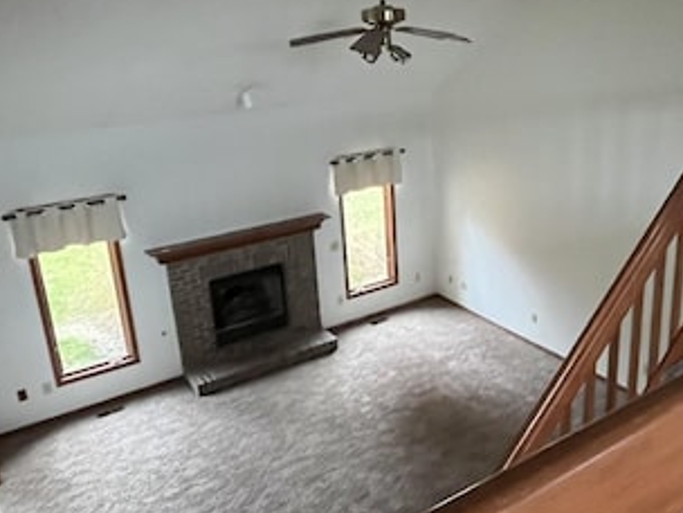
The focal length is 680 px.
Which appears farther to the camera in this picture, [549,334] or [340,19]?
[549,334]

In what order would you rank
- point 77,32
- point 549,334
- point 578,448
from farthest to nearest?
point 549,334, point 77,32, point 578,448

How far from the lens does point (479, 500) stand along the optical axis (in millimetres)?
531

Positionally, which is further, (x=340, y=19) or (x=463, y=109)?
(x=463, y=109)

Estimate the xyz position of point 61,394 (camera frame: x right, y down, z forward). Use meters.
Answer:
(-2.48, 1.25, 6.73)

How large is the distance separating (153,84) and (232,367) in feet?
9.47

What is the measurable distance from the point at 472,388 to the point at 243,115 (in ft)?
11.3

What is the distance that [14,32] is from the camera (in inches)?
170

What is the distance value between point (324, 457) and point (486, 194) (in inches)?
123

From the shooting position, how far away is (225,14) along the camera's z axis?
468 centimetres

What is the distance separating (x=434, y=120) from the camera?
7660 mm

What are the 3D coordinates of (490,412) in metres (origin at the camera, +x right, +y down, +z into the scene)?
(1.38, 1.42, 6.07)

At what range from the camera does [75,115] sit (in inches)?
227

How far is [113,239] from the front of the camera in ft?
21.3

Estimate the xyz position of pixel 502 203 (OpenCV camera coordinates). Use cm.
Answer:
(168, -55, 681)

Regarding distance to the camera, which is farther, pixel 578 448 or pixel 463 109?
pixel 463 109

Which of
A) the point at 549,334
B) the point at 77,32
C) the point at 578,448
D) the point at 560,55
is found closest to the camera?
the point at 578,448

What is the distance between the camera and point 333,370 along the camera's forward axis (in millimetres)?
7021

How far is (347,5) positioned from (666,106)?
248 centimetres

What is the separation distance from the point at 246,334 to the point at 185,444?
1474mm

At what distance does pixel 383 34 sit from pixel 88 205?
3.69 m

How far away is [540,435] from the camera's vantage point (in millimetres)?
2404

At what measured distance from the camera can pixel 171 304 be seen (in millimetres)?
6956
